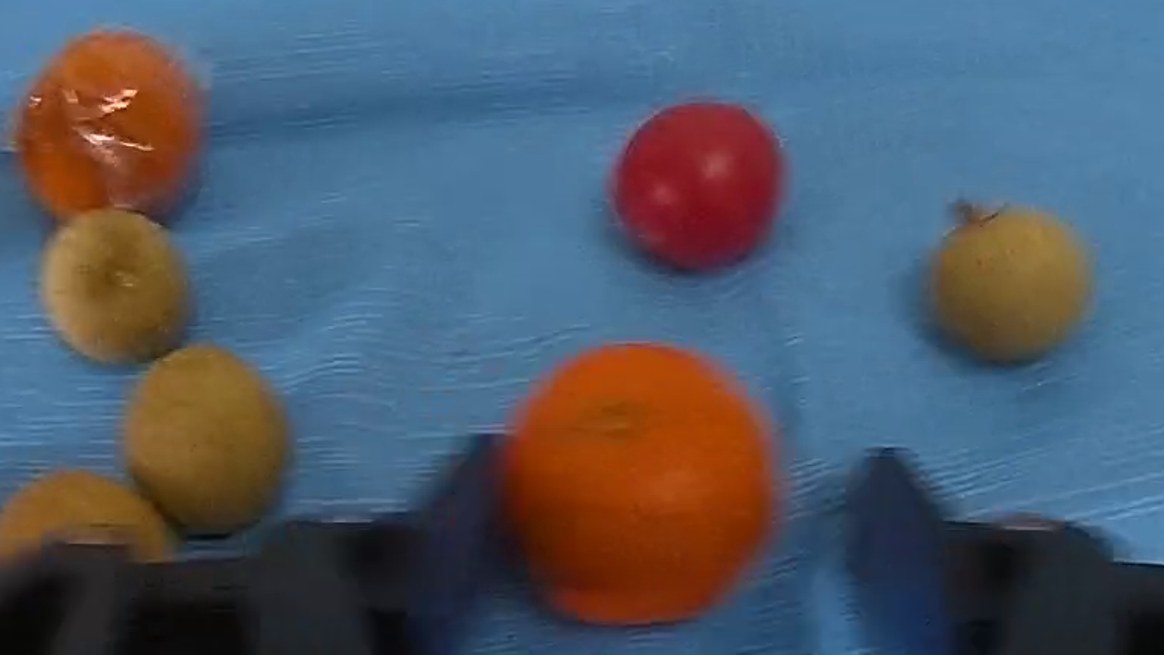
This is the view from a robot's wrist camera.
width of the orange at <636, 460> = 1.2 in
